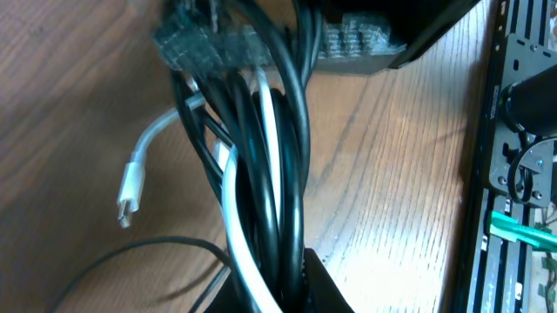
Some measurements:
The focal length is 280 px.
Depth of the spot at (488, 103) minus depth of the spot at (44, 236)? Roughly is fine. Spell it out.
Four inches

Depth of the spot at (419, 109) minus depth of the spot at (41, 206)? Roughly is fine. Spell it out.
Three inches

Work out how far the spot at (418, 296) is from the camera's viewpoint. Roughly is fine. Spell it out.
Ten inches

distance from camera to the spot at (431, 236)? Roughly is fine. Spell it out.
Eleven inches

